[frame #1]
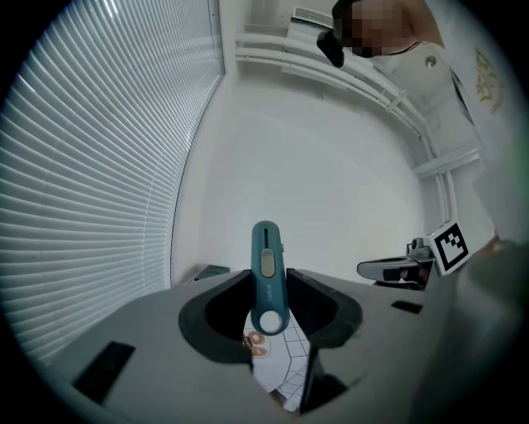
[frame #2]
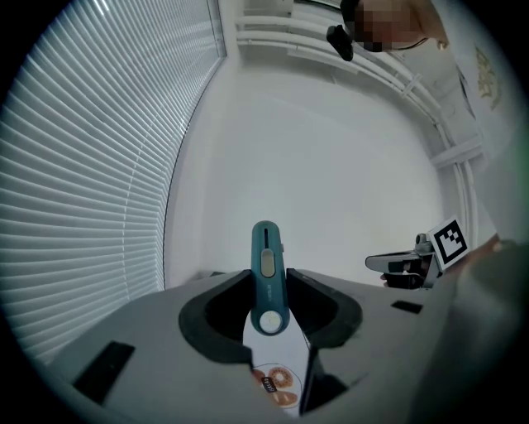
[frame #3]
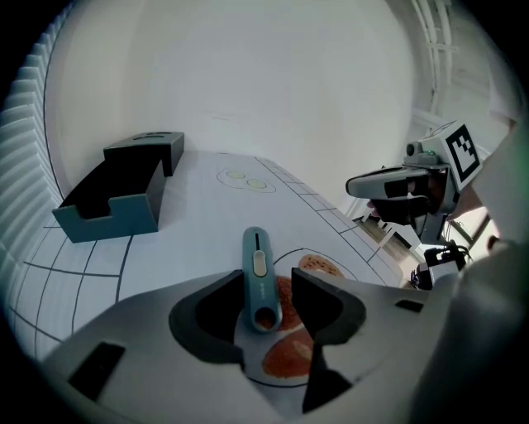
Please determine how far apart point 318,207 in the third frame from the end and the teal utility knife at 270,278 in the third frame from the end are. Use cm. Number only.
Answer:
90.9
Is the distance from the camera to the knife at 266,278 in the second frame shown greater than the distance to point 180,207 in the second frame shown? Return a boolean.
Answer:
false
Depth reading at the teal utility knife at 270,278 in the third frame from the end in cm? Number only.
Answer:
9.6
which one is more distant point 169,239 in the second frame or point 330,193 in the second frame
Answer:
point 330,193 in the second frame
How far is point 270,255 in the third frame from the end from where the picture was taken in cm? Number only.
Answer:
10.7
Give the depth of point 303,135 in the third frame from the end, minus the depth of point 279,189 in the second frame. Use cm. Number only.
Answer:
27.7
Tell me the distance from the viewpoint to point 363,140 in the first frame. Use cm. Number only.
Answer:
107.5
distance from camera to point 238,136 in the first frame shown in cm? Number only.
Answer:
96.0
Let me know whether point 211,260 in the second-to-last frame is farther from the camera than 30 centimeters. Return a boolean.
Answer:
true
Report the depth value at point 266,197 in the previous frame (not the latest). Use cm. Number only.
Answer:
72.3
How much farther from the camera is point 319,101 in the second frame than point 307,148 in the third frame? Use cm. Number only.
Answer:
26.3
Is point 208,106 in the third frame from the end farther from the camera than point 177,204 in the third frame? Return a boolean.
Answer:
true
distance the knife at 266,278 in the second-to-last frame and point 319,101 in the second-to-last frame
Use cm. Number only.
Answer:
136.4
